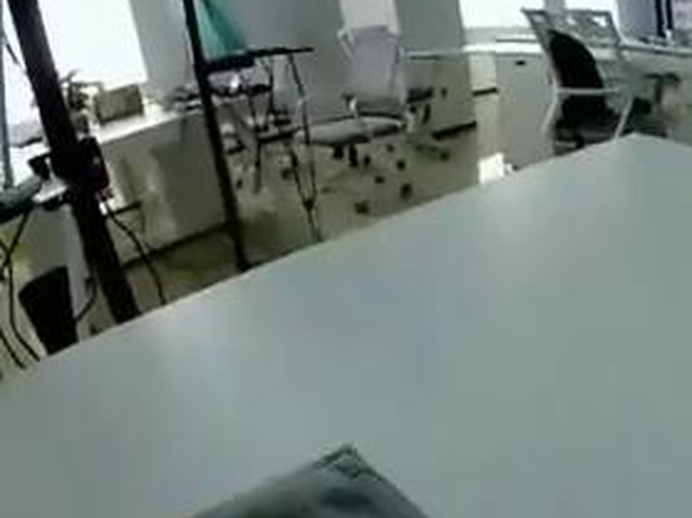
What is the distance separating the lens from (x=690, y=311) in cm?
30.0

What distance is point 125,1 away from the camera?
12.496ft

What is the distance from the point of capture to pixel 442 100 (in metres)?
3.794

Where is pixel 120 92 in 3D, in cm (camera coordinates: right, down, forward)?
(-115.4, -92.8, 251.8)

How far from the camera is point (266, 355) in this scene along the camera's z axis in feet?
1.033

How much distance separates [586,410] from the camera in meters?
0.234

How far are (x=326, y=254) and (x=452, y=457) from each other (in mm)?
251

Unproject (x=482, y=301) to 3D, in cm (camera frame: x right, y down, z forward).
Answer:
(9.2, 2.6, 34.3)

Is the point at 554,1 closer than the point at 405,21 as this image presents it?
No

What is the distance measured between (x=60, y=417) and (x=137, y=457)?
0.257 feet

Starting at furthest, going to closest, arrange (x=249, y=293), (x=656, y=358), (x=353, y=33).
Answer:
1. (x=353, y=33)
2. (x=249, y=293)
3. (x=656, y=358)

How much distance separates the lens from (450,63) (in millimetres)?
3728

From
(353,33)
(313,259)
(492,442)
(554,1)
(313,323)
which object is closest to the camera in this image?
(492,442)

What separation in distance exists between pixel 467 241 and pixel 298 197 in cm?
256.5

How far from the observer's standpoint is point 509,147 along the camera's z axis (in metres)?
3.253

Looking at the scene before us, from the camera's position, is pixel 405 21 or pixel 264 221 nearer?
pixel 264 221

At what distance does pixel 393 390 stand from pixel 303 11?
4751mm

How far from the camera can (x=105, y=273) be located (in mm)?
579

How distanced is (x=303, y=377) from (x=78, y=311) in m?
1.747

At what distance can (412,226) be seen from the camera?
47.6cm

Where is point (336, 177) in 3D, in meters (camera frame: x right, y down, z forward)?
(-0.054, -0.517, 3.283)

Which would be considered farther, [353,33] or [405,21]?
[405,21]

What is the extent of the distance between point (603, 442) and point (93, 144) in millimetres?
548
